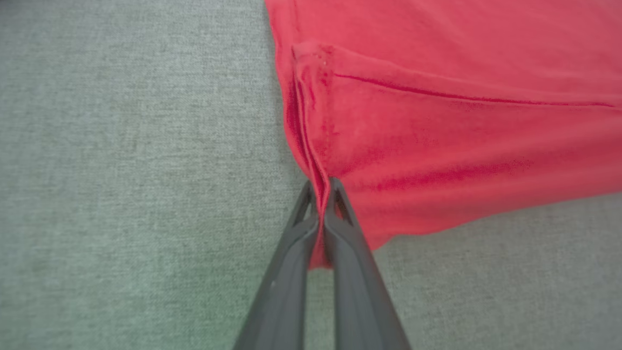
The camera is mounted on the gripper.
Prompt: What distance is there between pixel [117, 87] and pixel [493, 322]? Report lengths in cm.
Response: roughly 20.7 cm

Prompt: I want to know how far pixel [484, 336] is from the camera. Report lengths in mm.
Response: roughly 111 mm

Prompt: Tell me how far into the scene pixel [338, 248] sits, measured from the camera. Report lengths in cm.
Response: roughly 7.5 cm

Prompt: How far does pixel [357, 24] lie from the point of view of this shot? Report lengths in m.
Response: roughly 0.157 m

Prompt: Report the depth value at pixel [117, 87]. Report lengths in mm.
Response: roughly 124 mm

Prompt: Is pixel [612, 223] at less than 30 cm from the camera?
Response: yes

